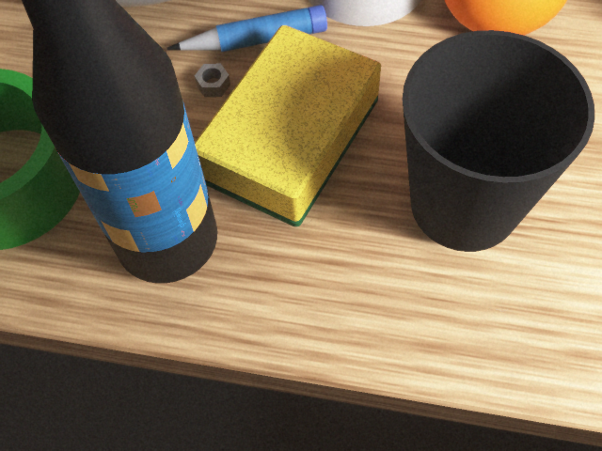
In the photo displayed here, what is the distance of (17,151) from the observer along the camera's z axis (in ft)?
1.530

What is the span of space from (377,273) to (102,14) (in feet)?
0.710

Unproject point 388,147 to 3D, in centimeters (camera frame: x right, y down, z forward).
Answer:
(5.4, -4.8, 45.9)

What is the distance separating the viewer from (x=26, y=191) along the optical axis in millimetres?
402

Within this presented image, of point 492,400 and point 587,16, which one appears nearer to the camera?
point 492,400

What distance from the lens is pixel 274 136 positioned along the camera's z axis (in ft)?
1.385

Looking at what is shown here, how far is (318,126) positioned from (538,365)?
177 millimetres

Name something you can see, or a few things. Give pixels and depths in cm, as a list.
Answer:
- cup (489, 131): 42.5 cm
- nut (211, 73): 48.5 cm

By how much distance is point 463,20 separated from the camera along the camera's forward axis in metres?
0.474

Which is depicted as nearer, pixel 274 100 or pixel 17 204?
pixel 17 204

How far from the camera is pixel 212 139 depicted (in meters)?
0.422

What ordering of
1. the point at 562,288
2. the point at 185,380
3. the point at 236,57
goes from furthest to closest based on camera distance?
the point at 185,380, the point at 236,57, the point at 562,288

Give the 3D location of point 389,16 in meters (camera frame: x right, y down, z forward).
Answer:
(0.060, -0.141, 0.502)

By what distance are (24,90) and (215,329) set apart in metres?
0.176

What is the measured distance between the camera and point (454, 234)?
0.403 m

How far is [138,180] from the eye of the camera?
0.327 metres

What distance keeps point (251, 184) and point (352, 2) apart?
15.6 centimetres

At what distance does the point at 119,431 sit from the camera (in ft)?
4.242
